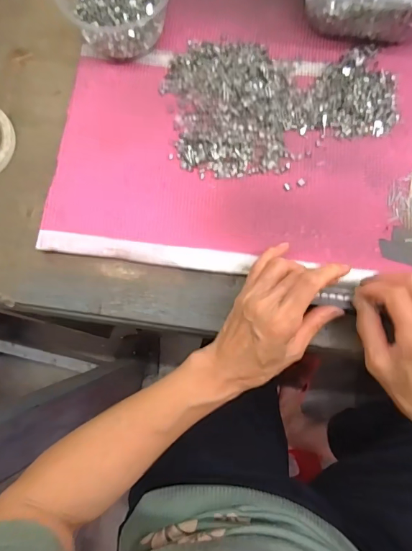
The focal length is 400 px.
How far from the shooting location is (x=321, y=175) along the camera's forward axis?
0.412 m

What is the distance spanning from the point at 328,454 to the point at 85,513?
0.547 meters

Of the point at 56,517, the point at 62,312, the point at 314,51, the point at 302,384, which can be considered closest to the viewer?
the point at 56,517

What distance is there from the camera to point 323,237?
1.311 feet

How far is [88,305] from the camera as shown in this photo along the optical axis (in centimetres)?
40.0

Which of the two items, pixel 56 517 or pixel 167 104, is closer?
pixel 56 517

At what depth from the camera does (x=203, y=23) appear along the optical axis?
45.6cm

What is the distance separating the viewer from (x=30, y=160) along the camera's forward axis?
436 millimetres

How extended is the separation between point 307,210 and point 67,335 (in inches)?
33.09

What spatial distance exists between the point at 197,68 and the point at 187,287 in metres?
0.237

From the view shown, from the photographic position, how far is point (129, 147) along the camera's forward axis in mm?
430

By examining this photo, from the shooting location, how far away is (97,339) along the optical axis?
1.073 m

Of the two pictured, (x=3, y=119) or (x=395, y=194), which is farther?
(x=3, y=119)

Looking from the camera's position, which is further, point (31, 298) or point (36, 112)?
point (36, 112)

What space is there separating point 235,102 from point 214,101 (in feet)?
0.072

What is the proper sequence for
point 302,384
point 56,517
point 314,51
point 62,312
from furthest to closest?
point 302,384
point 314,51
point 62,312
point 56,517

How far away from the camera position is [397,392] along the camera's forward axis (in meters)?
0.319

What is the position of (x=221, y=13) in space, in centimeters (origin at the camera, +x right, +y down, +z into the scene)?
(1.7, -29.0, 45.8)

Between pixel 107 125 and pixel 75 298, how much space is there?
18.7 cm

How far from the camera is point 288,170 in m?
0.415

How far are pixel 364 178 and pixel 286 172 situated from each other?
3.12 inches

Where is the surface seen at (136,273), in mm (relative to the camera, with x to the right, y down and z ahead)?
(-70, -2, 408)

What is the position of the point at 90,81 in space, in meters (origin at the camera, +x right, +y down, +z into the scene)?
(-0.126, -0.212, 0.448)
